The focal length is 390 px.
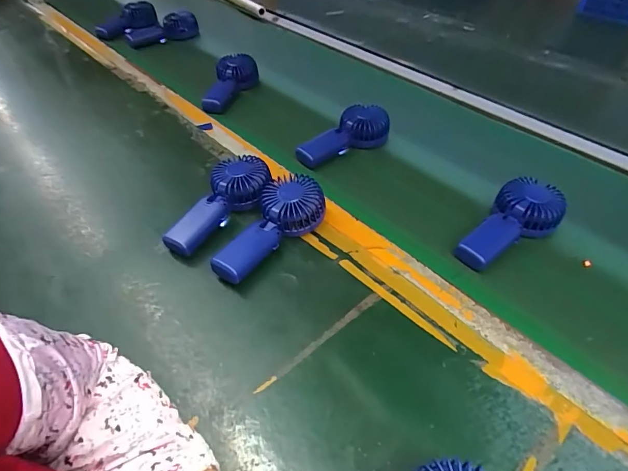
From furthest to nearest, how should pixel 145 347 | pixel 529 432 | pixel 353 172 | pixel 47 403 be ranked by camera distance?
pixel 353 172 > pixel 145 347 > pixel 529 432 > pixel 47 403

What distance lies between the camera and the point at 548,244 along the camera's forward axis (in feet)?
1.726

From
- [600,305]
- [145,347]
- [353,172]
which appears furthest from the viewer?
[353,172]

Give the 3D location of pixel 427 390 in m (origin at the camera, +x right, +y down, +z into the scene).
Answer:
(0.112, 0.154, 0.386)

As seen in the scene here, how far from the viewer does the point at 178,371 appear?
39.9 cm

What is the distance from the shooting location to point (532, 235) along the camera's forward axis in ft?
1.723

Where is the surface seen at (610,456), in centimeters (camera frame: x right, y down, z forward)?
(26.2, 19.6, 34.5)

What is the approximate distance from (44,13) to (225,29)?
45.8 centimetres

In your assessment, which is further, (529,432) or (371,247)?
(371,247)

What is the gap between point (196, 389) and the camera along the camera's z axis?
0.388 metres

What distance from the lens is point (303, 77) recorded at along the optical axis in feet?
3.394

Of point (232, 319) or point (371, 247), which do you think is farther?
point (371, 247)

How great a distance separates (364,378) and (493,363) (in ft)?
0.452

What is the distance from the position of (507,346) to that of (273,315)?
0.258 m

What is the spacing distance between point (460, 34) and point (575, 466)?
103.6 centimetres

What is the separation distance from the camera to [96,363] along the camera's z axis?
316 millimetres

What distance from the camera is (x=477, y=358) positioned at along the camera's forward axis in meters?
0.414

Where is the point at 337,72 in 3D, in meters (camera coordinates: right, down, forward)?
(0.060, -0.420, 1.022)

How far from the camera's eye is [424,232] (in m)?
0.565

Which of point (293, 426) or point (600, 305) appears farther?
point (600, 305)

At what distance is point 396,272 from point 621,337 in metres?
0.260

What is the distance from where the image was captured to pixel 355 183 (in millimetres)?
606

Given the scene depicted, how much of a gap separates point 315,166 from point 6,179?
0.480 m
